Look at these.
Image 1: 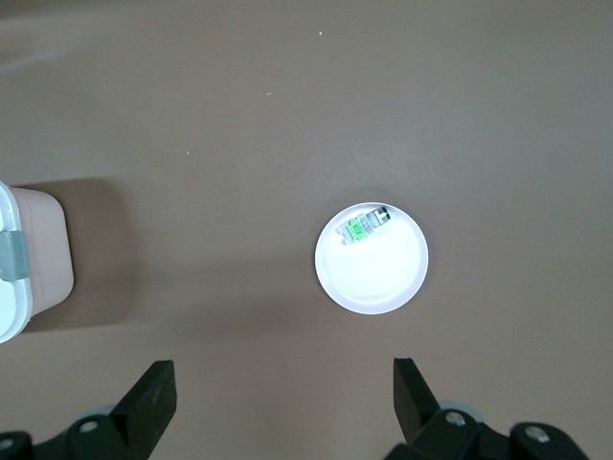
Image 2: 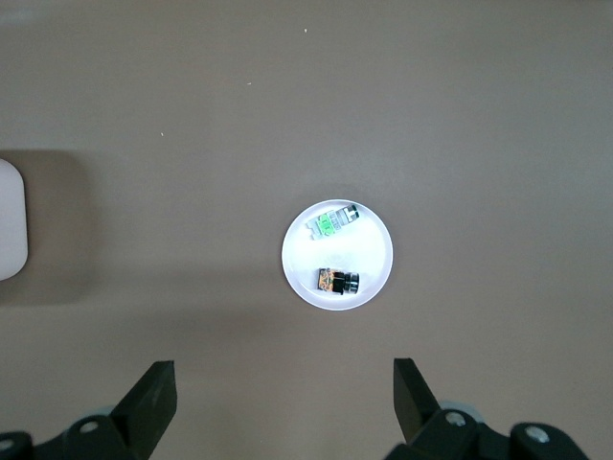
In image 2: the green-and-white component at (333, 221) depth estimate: 598 mm
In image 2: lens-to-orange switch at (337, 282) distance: 607 mm
